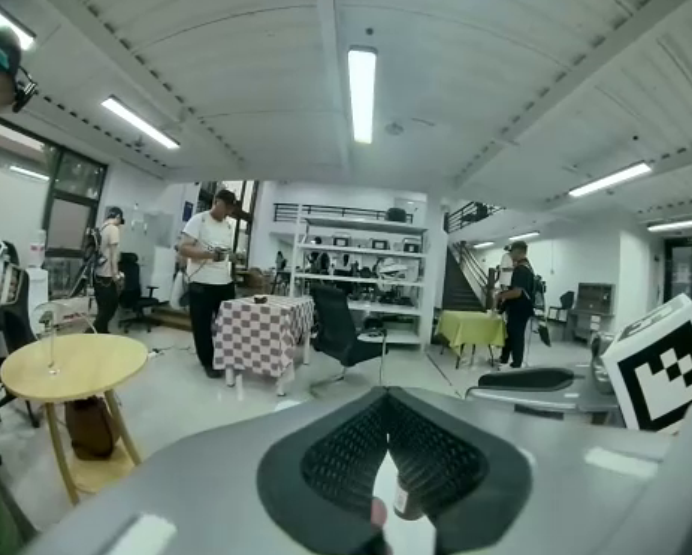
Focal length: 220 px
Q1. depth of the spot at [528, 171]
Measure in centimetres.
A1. Estimated at 252.1cm.

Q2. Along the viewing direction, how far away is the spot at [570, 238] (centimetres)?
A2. 345.5cm.

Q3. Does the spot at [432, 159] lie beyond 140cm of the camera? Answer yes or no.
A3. yes

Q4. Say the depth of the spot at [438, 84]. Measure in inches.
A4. Roughly 62.7in.

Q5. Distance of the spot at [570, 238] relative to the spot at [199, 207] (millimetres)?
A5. 8866mm or so.

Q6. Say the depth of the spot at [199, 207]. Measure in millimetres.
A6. It's 5340mm away.

